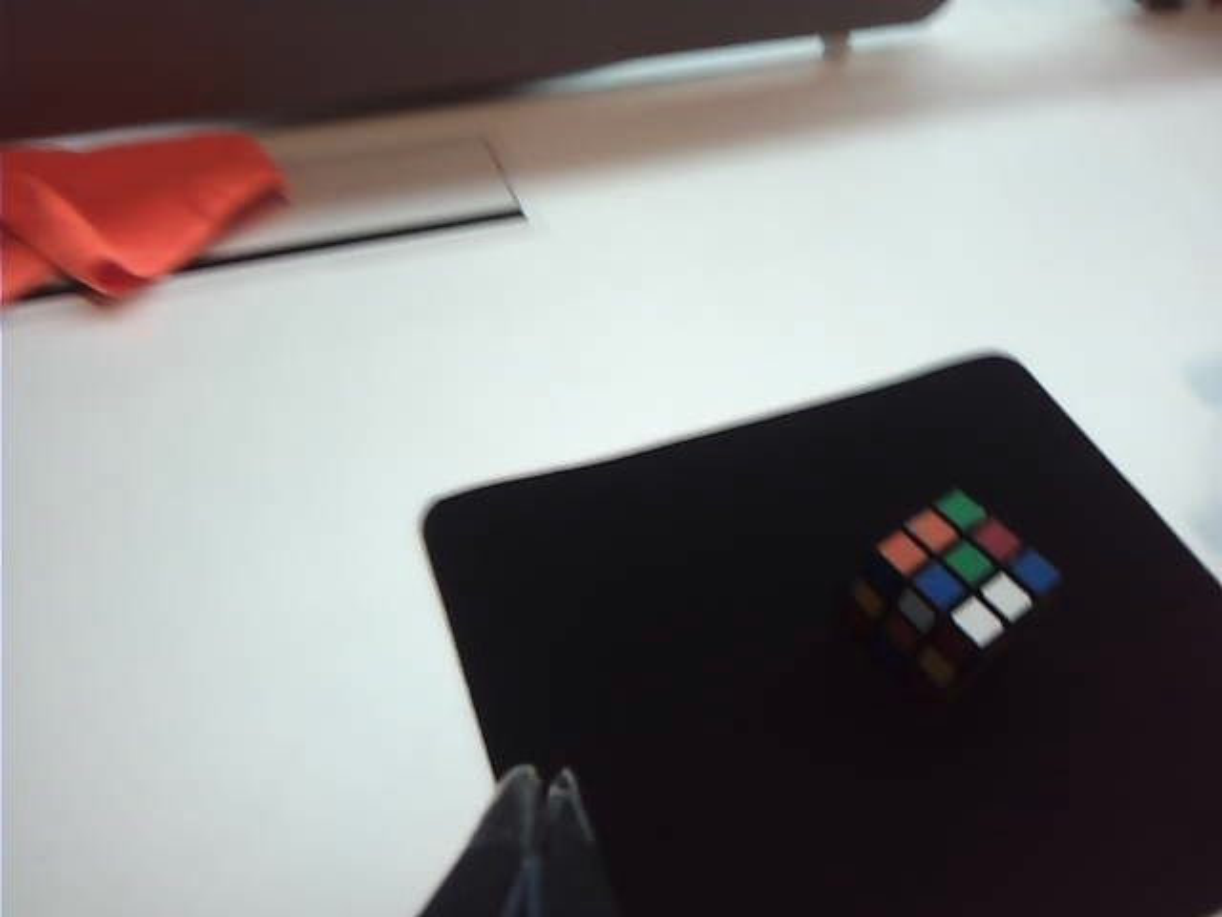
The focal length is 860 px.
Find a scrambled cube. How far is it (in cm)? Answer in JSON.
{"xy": [944, 593], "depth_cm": 34.9}
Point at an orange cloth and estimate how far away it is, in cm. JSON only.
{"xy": [111, 218], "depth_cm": 51.3}
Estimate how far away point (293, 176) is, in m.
0.58
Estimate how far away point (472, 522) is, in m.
0.42
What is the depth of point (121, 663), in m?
0.37
